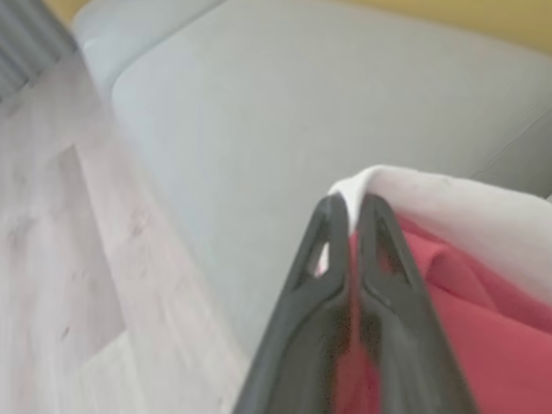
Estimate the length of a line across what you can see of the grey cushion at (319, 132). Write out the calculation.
Actual size ≈ 57.3 cm
Edges: (169, 212), (494, 40)
Size in pixels = √((494 - 169)² + (212 - 40)²) = 368 px
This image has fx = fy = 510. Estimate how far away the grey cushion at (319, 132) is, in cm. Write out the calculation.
Distance from the camera = focal length · actual size / size in pixels = 510 · 57.3 / 368 = 79.4 cm
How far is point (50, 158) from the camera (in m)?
2.07
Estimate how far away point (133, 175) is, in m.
1.67
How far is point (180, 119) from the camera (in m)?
0.96
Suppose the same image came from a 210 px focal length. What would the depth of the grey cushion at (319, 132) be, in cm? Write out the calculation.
Distance from the camera = focal length · actual size / size in pixels = 210 · 57.3 / 368 = 32.7 cm
